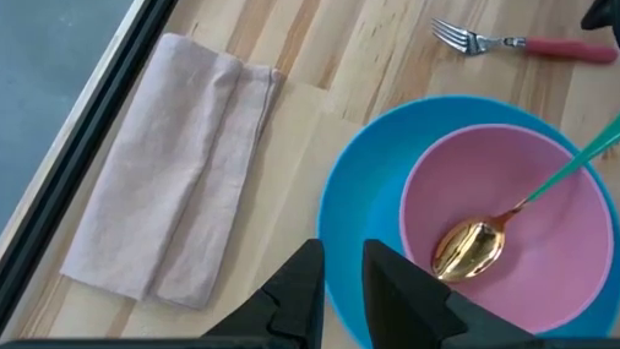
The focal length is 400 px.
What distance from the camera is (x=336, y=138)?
0.384 meters

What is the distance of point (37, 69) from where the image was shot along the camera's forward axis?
1359 mm

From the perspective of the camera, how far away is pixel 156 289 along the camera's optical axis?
0.330 meters

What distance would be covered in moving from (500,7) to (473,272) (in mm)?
290

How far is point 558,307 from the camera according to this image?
0.273 meters

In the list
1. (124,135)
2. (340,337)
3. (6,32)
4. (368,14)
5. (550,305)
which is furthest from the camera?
(6,32)

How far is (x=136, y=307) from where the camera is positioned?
339 millimetres

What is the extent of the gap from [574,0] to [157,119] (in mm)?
452

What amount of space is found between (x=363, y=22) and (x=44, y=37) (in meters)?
1.414

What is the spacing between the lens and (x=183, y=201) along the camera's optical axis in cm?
35.3

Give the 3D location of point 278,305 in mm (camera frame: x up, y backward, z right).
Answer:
(-22, -66, -5)

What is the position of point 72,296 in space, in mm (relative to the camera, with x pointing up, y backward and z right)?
(-107, -342, -208)

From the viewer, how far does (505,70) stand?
1.329 ft

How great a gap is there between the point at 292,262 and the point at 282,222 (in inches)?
10.86

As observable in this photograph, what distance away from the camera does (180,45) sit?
37.7 centimetres

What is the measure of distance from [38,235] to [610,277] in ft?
1.589

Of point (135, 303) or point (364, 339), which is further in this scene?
point (135, 303)

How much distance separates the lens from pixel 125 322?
33.6 centimetres

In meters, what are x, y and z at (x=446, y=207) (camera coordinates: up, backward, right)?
(-0.028, -0.336, 0.117)

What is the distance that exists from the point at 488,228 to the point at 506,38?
218 mm

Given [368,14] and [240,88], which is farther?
[368,14]

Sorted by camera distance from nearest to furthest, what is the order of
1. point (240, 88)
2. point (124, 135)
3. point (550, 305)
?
point (550, 305), point (124, 135), point (240, 88)

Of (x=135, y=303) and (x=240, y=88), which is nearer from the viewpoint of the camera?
(x=135, y=303)
